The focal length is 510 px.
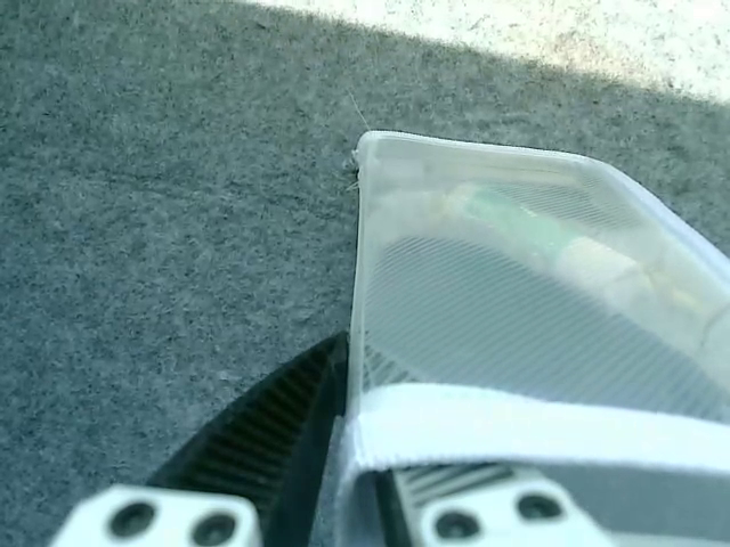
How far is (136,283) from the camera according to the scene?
0.272 meters

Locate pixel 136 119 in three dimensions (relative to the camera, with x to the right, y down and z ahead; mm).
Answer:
(-120, -81, 274)

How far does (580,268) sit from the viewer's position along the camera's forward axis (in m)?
0.232

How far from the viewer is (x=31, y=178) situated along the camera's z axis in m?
0.275

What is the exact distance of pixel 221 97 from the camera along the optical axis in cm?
27.4

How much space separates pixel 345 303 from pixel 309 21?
15.1 centimetres

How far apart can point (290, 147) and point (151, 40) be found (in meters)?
0.094

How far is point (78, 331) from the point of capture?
0.272 meters

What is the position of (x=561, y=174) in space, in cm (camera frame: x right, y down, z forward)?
(10.0, -5.0, 26.2)

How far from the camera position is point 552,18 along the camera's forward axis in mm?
272

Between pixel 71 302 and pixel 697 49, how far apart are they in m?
0.355

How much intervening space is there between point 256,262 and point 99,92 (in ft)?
0.405

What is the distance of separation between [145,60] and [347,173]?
0.123 meters

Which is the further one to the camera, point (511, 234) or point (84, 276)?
point (84, 276)

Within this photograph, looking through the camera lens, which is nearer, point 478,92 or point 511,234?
point 511,234

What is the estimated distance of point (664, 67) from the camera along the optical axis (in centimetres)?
27.0

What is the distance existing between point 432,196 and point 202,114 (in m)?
0.129

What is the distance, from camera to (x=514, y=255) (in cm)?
23.7

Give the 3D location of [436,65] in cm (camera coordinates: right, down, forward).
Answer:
(3.8, -10.9, 27.2)

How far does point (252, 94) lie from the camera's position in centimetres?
27.3
